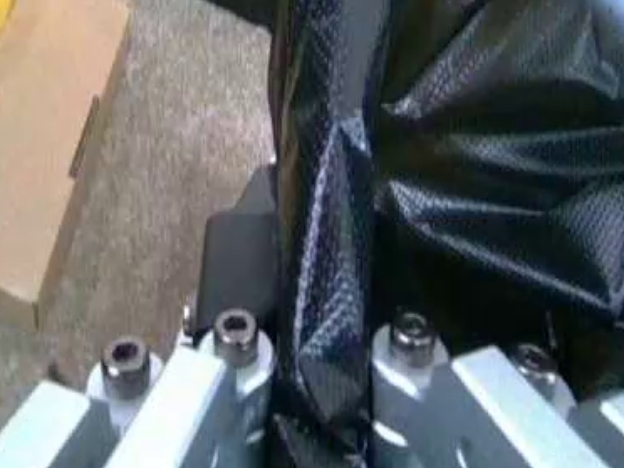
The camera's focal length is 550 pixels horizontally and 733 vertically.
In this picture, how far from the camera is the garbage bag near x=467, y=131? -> 128mm.
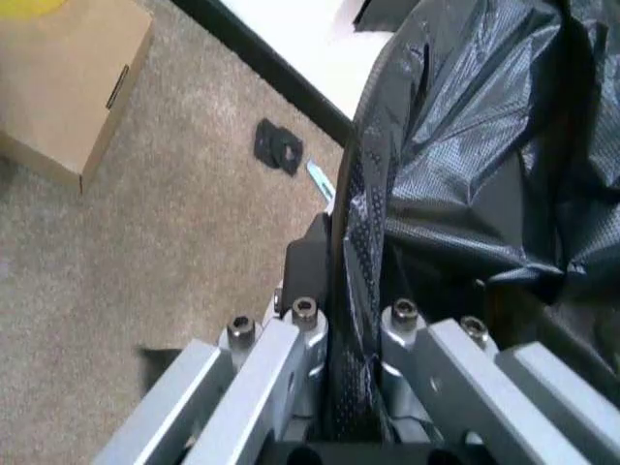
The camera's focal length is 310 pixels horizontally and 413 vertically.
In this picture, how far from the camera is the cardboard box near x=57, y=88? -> 324mm.
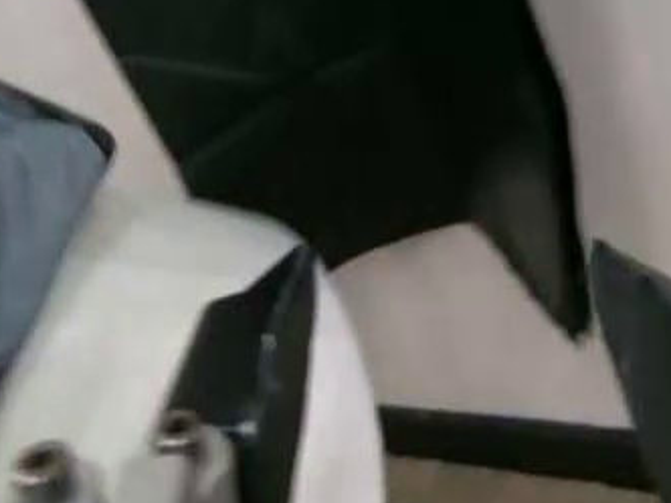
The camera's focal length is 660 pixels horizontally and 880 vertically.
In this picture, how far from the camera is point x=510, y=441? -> 569mm.
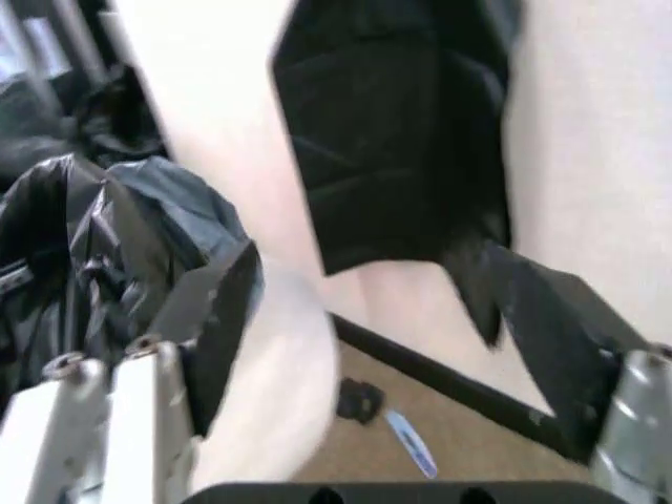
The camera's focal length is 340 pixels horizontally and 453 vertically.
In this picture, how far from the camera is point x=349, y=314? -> 668mm.
